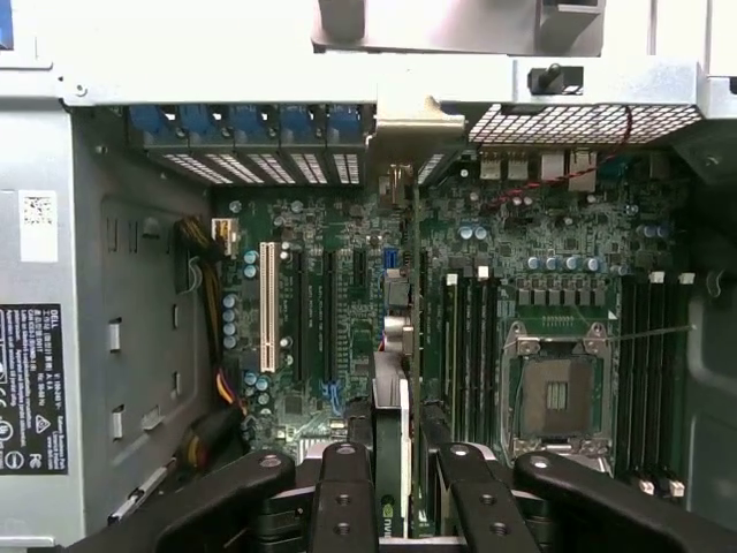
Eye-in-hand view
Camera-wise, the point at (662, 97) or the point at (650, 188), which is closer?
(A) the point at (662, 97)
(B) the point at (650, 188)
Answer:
(A) the point at (662, 97)
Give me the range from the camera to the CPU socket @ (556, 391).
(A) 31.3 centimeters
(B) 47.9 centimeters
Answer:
(A) 31.3 centimeters
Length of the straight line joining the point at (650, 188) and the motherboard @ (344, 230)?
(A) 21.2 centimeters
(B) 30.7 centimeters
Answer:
(A) 21.2 centimeters
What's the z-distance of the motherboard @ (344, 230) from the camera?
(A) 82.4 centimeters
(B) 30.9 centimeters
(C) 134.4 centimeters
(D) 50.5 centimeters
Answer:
(B) 30.9 centimeters
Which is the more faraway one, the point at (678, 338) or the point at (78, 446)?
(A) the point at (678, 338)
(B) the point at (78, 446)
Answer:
(A) the point at (678, 338)
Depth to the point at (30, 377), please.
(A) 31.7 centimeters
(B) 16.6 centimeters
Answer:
(B) 16.6 centimeters
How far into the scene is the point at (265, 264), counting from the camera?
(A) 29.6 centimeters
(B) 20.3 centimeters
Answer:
(A) 29.6 centimeters
